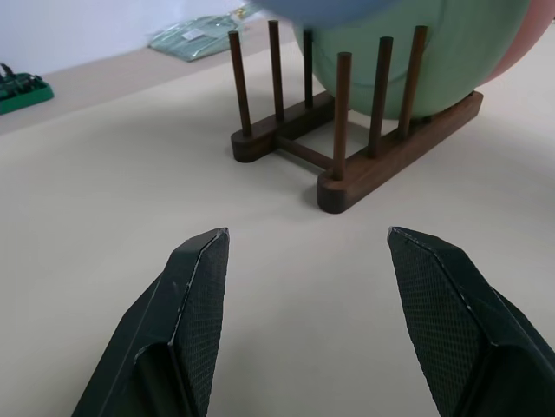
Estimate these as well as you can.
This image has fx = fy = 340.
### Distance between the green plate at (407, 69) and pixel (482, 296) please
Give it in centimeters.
21.0 cm

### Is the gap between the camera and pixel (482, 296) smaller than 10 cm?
yes

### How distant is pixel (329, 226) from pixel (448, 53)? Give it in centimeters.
13.2 cm

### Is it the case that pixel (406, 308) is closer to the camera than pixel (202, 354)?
no

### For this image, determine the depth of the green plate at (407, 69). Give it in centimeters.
23.5 cm

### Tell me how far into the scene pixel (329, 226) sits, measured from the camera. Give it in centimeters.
21.7 cm

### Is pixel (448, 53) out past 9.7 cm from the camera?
yes

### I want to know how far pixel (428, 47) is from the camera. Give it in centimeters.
21.8 cm

